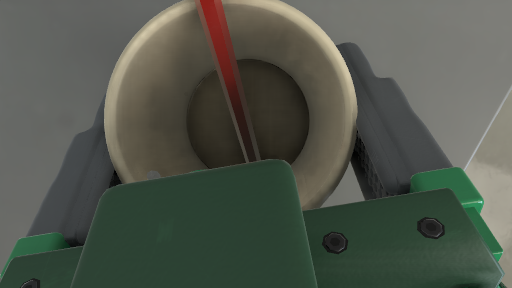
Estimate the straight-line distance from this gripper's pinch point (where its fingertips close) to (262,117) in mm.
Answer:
47

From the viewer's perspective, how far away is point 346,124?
0.368 feet

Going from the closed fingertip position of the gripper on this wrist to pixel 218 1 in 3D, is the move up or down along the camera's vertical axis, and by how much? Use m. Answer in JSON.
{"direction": "up", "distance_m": 0.019}

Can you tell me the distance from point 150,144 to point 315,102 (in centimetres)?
7.6

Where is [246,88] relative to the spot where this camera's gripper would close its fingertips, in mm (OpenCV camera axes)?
(3, -8, 44)

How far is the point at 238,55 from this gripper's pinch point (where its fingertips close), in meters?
0.040

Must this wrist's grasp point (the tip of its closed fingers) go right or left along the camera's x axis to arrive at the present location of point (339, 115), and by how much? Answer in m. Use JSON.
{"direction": "right", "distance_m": 0.036}

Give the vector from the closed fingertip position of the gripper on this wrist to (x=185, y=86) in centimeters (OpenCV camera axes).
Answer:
(-2.7, -0.7, 2.6)

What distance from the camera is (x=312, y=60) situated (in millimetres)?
132

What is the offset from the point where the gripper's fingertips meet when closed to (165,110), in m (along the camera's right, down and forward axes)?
(-0.032, 0.007, 0.008)

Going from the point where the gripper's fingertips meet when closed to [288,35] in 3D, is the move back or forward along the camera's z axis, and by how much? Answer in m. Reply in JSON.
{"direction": "back", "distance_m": 0.028}

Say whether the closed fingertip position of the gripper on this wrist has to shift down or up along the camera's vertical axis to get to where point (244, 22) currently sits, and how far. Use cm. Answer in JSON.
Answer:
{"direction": "up", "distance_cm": 2.2}

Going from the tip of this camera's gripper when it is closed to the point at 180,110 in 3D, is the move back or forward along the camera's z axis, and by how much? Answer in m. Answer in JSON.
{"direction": "forward", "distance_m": 0.032}

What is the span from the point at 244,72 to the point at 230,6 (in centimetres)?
8.6

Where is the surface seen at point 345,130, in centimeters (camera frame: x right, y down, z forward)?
(2.8, -0.4, 11.2)

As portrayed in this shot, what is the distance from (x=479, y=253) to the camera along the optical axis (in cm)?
6.2

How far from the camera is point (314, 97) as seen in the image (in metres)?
0.168

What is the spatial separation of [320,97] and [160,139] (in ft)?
0.231

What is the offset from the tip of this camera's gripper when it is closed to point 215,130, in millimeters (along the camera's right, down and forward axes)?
(-14, 15, 46)

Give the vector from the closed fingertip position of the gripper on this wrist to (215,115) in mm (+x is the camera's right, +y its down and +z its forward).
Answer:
(-14, 6, 46)
